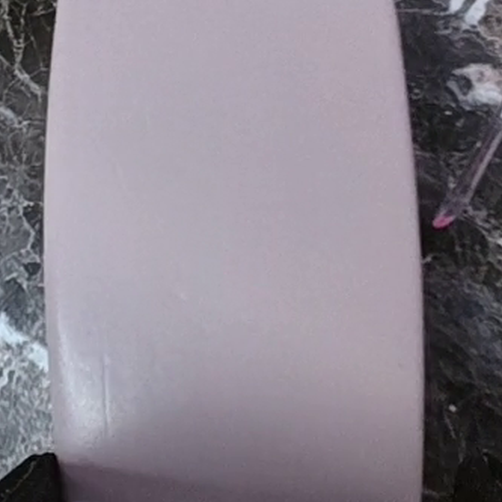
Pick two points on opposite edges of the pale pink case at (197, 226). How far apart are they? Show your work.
Real span ≈ 6.6 cm
Edge pixels: (45, 226), (416, 226)
Span in the image = 416 − 45 = 371 px
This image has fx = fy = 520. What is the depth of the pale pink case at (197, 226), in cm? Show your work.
Distance = focal length × real span / span in the image = 520 × 6.6 / 371 = 9.3 cm
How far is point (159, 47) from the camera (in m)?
0.091
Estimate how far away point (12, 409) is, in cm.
12.0
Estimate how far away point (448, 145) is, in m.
0.114
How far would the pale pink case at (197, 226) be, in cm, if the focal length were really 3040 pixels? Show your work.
Distance = focal length × real span / span in the image = 3040 × 6.6 / 371 = 54.1 cm
